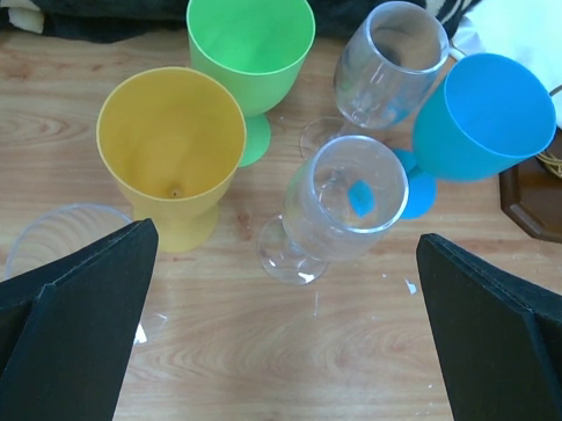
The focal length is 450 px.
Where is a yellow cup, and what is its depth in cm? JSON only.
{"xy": [170, 125], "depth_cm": 31.8}
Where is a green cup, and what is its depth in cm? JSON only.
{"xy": [250, 21], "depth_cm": 34.3}
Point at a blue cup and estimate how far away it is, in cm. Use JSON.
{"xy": [487, 118], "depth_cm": 35.3}
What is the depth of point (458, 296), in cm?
11.4
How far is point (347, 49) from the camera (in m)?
0.316
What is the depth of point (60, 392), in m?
0.091
